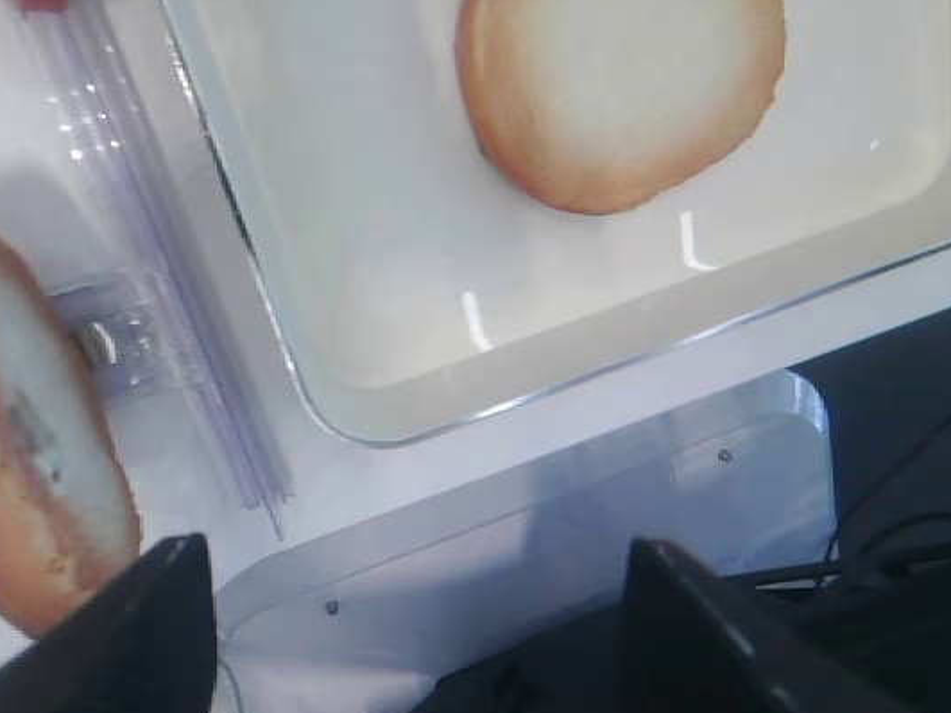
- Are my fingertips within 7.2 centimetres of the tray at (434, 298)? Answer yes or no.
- no
